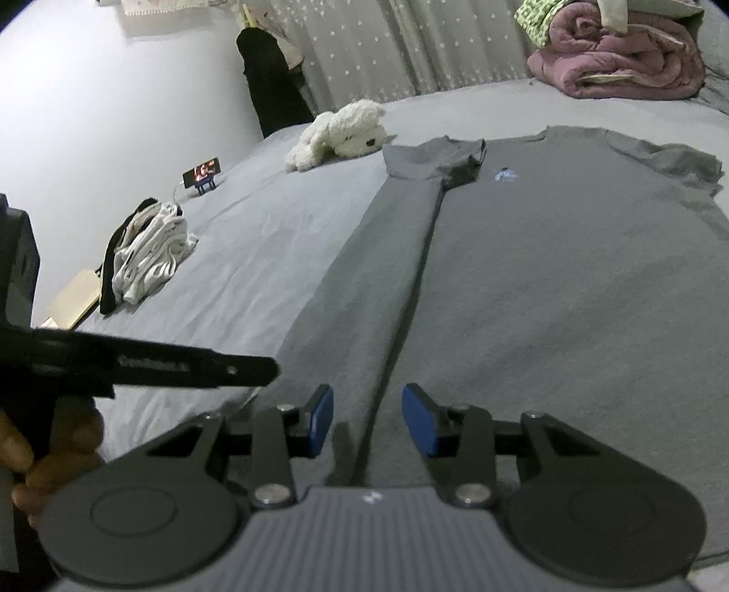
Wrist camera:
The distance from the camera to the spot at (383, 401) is 174 mm.
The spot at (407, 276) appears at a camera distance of 246 mm.
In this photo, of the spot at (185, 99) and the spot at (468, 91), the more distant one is the spot at (185, 99).
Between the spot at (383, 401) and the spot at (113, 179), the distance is 1994 mm.
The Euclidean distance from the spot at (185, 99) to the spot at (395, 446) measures 2482 mm.
